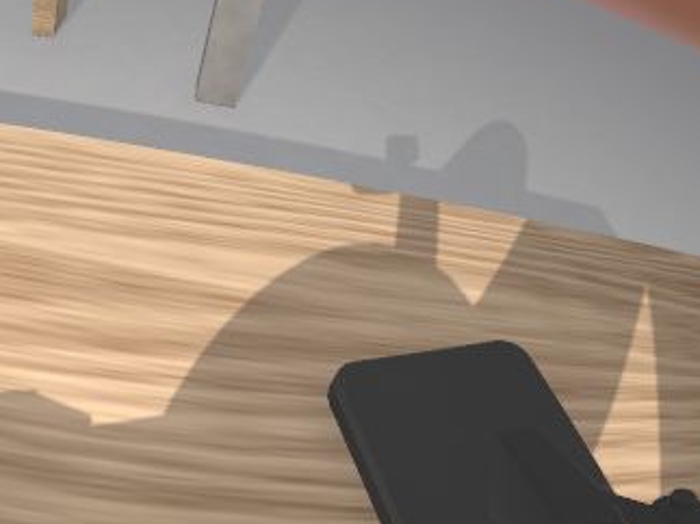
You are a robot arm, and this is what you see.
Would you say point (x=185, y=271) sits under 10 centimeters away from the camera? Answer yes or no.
no
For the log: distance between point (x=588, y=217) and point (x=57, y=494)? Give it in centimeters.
roughly 178.4 centimeters
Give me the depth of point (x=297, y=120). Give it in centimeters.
roughly 158.3 centimeters
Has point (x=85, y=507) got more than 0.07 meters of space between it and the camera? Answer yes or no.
yes
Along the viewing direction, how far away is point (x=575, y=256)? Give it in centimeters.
roughly 27.3 centimeters
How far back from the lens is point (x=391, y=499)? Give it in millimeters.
roughly 145 millimeters
